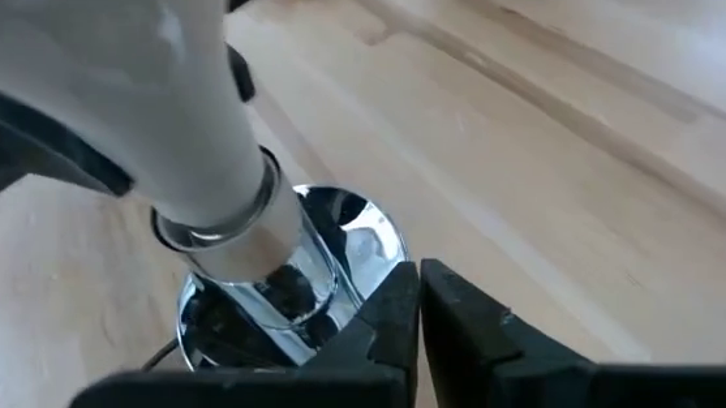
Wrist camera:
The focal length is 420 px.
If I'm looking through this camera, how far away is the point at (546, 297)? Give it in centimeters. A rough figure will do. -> 16 cm.
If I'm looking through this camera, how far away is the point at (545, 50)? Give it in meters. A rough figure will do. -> 0.25 m.
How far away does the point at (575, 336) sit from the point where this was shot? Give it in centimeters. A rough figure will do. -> 15 cm.
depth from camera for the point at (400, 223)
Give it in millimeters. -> 200 mm.
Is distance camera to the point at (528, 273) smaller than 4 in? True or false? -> False.
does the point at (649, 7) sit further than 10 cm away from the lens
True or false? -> True.
